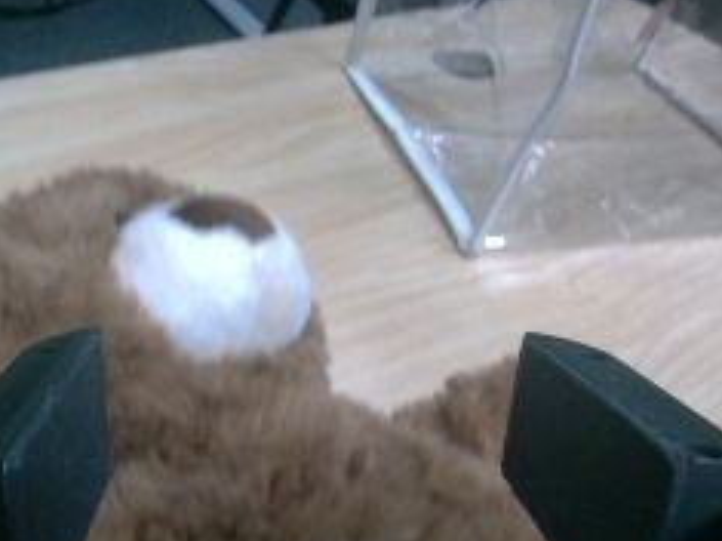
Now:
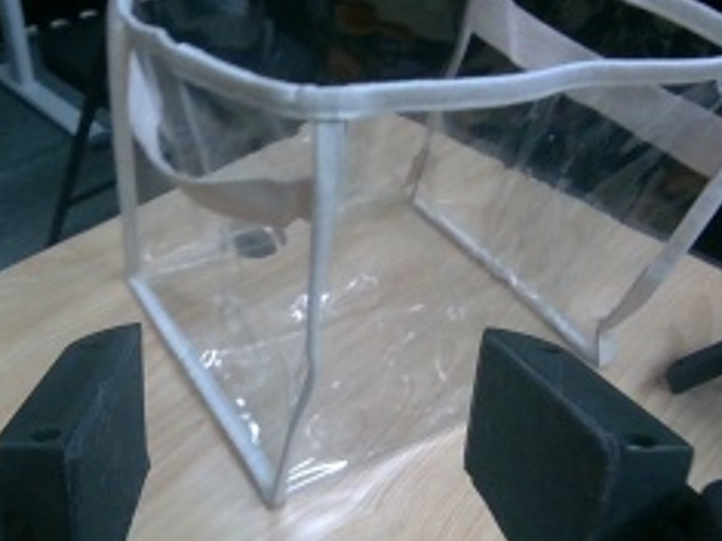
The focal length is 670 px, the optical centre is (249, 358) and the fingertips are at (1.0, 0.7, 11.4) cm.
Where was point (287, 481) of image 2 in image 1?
[483, 240]
